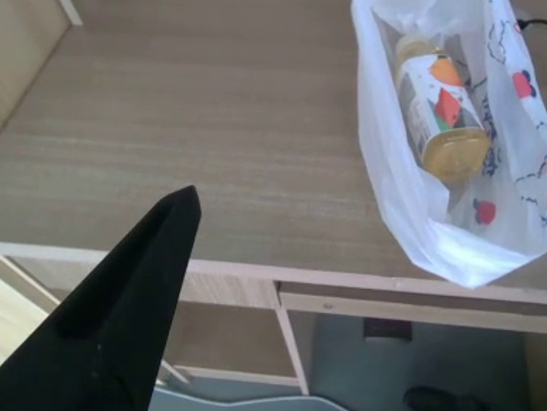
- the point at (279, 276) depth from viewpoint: 43.0 cm
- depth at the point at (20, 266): 58.0 cm
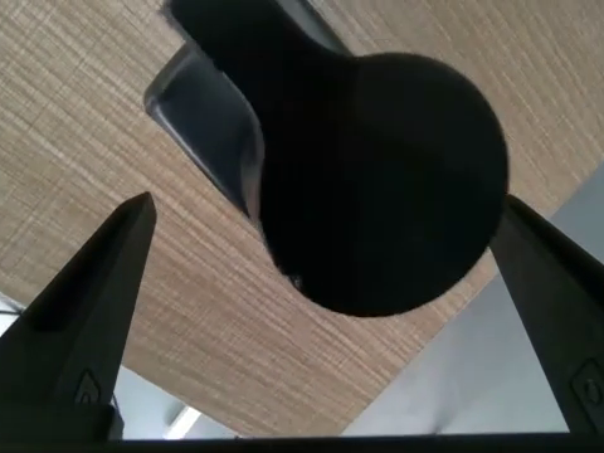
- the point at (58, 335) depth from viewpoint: 7.2 cm
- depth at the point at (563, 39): 20.7 cm
